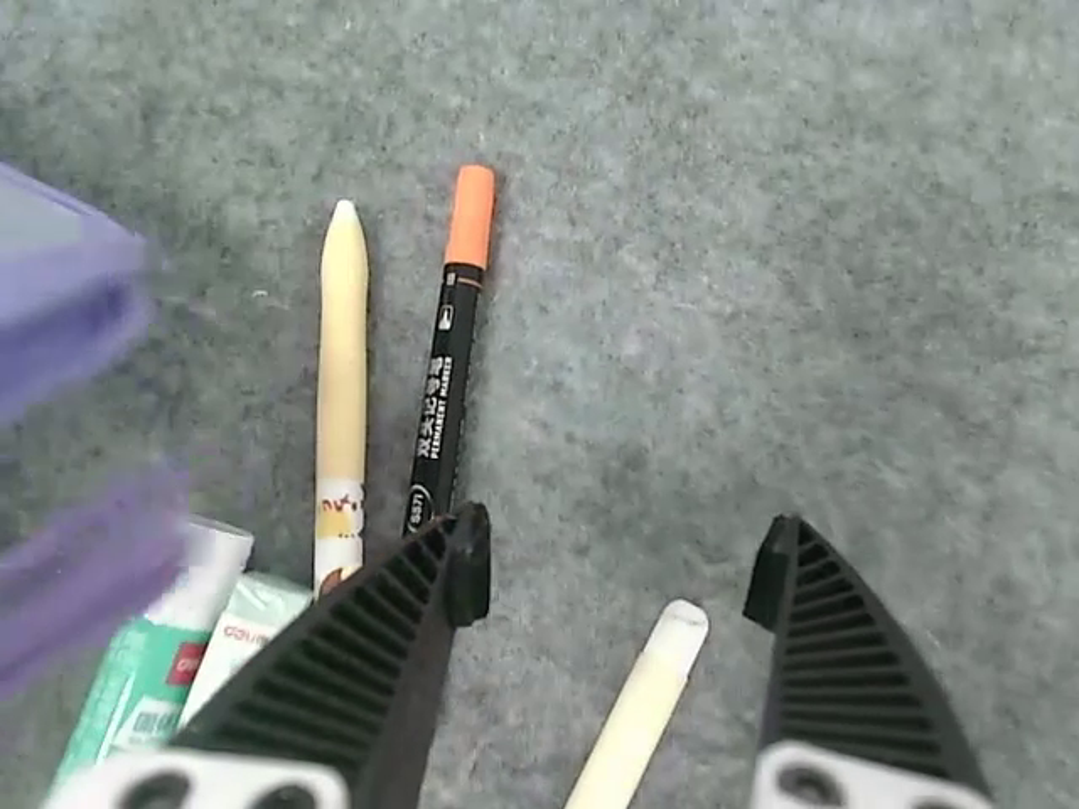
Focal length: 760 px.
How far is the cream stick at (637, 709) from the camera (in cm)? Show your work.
Physical size ≈ 1.2 cm
Opposite edges: (616, 699), (666, 724)
Size in the image = √((666 - 616)² + (724 - 699)²) = 56 px
Distance = focal length × physical size / size in the image = 760 × 1.2 / 56 = 16.3 cm
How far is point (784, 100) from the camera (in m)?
0.212
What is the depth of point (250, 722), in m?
0.081
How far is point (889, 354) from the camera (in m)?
0.200
